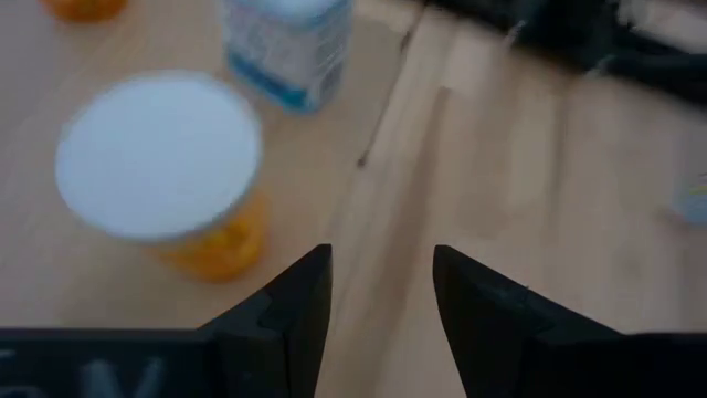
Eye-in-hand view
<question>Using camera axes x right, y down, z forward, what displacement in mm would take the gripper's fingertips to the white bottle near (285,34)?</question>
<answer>(-35, -78, 15)</answer>
